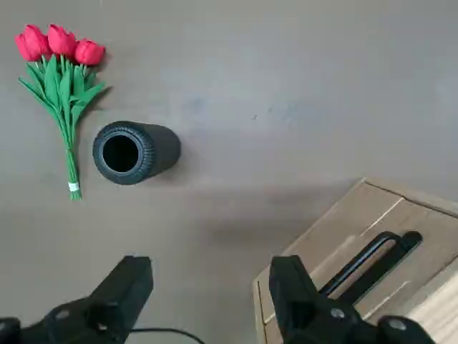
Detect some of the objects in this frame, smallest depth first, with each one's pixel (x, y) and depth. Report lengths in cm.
wooden box: [423, 288], 28.3 cm
black vase: [125, 153], 45.2 cm
pink tulip bouquet: [62, 81], 50.2 cm

